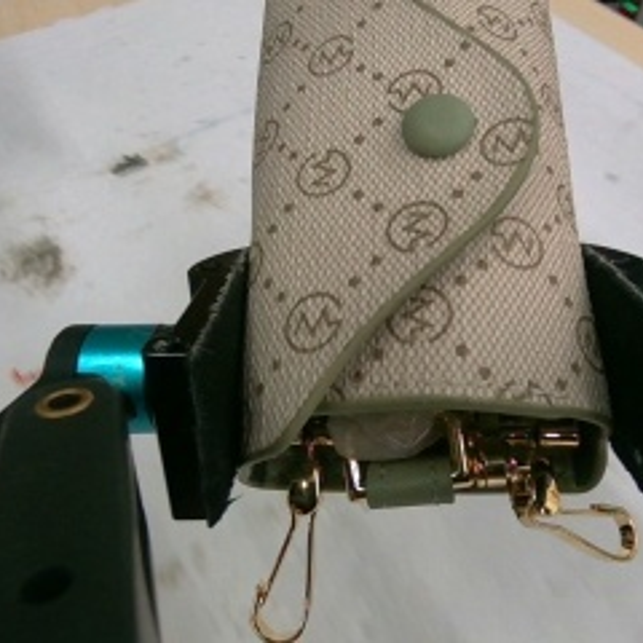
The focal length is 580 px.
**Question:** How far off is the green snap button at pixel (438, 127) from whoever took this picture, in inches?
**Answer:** 3 inches

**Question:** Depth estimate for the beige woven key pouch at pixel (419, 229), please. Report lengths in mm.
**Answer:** 85 millimeters

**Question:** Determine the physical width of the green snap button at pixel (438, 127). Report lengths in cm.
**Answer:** 1 centimeter

